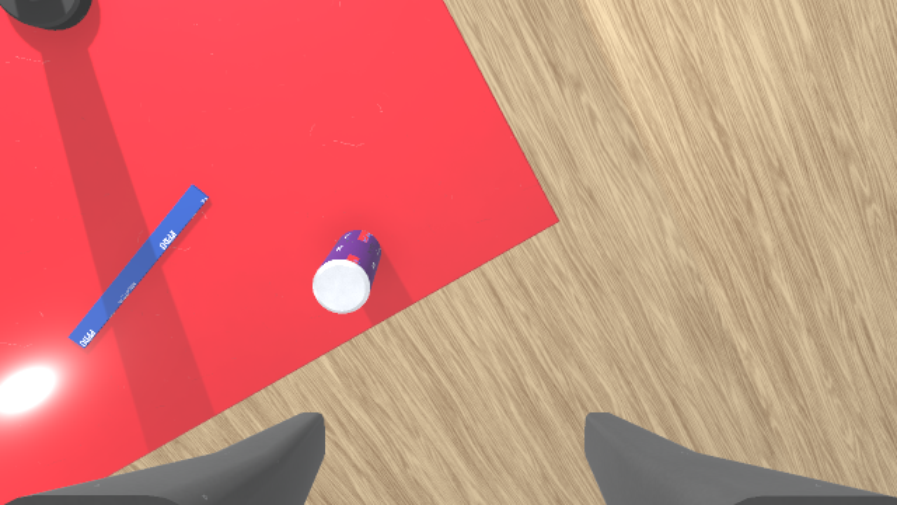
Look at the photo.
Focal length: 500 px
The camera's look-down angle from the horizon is 75 degrees.
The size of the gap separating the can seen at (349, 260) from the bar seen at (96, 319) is 151 mm.
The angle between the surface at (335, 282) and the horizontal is 0 degrees.
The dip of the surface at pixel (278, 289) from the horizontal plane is 0 degrees.
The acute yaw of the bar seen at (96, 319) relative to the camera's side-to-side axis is 47 degrees.
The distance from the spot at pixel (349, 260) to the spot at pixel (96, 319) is 359 mm.
